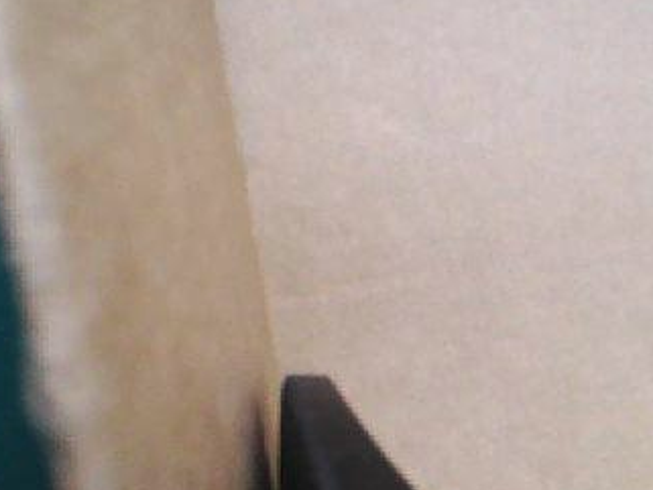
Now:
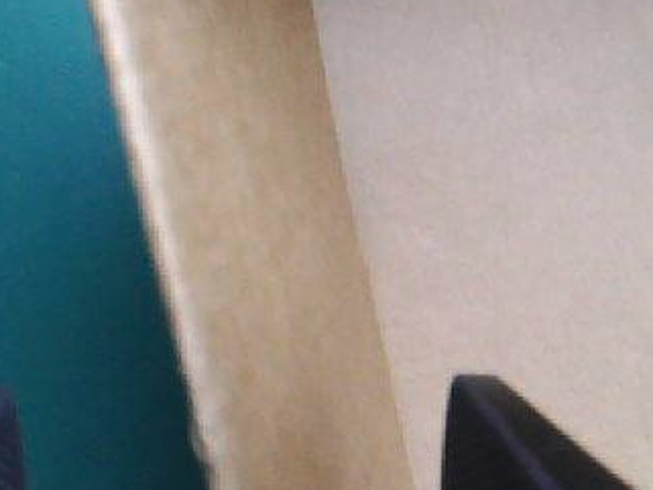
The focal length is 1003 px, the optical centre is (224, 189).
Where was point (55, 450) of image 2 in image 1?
out of view
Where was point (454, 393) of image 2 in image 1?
on the gripper
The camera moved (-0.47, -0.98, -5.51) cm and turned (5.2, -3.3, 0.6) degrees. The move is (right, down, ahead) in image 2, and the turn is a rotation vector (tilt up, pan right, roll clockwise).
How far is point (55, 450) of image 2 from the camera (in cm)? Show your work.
In image 1: out of view, so can't triangulate
Estimated depth ≈ 21.5 cm
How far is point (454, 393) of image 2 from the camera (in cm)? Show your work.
In image 1: it moves with the camera, so can't triangulate
Estimated depth ≈ 11.3 cm
